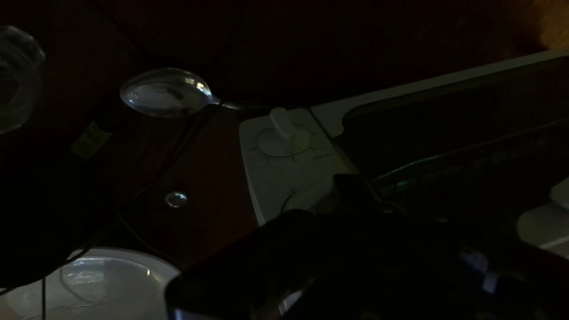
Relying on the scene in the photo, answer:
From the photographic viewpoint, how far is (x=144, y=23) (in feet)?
0.745

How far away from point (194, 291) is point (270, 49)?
0.715 feet

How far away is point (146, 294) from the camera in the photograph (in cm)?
37.4

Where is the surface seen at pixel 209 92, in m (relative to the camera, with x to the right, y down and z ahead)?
(-0.061, -0.055, 0.258)

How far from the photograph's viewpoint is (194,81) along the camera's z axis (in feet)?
0.795

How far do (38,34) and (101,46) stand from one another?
36mm

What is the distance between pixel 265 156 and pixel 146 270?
213mm

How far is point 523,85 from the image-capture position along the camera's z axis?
0.287 m

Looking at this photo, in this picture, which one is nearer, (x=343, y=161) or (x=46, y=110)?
(x=343, y=161)

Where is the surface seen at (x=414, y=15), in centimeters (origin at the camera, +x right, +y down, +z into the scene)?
(11.0, -12.6, 28.2)

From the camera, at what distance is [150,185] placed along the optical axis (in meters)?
0.299

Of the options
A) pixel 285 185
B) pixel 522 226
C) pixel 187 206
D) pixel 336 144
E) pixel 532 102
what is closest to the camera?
pixel 522 226

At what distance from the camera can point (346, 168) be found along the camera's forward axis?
21.2 centimetres

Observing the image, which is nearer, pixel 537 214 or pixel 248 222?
pixel 537 214

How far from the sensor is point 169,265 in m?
0.337

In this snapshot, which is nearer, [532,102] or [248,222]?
[532,102]

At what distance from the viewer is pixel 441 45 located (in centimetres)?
30.9

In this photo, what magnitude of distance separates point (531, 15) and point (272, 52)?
262 mm

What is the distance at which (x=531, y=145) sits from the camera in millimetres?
230

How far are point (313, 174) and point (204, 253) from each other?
0.231m

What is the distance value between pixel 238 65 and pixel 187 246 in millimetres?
215

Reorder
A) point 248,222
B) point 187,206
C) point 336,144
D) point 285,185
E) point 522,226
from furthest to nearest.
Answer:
point 248,222 → point 187,206 → point 336,144 → point 285,185 → point 522,226

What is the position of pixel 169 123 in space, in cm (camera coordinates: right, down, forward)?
(-9.9, -3.2, 27.3)
